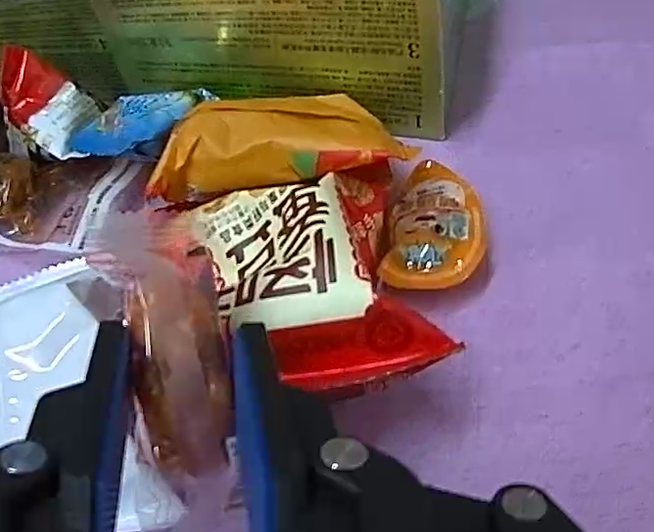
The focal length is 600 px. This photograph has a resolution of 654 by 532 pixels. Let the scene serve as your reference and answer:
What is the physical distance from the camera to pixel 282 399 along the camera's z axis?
99 millimetres

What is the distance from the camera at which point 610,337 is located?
6.68 inches

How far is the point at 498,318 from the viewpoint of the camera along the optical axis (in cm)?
17.9

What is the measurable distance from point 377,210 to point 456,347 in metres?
0.063

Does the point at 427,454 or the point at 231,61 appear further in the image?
the point at 231,61

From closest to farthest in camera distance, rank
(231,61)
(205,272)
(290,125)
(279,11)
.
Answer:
(205,272)
(290,125)
(279,11)
(231,61)

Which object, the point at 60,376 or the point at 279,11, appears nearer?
the point at 60,376

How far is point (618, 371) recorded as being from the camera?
0.532 ft

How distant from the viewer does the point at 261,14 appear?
0.684ft

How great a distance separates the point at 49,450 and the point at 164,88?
0.680 ft

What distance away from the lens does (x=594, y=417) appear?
155 millimetres

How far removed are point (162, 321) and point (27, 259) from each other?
12.8cm

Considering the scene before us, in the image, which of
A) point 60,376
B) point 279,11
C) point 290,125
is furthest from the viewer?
point 279,11

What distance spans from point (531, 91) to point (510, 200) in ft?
0.221

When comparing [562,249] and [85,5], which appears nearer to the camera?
[562,249]

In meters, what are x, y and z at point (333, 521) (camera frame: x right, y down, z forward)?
(0.002, 0.035, 0.078)

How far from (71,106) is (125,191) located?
52mm

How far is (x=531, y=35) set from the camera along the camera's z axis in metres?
0.273

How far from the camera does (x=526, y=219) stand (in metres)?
0.202

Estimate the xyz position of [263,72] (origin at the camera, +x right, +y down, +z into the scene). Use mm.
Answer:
(-24, -77, 231)

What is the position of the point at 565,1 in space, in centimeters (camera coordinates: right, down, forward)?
(13.9, -13.6, 29.2)

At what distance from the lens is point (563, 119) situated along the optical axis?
0.763 ft

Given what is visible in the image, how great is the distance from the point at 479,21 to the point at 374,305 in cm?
21.0
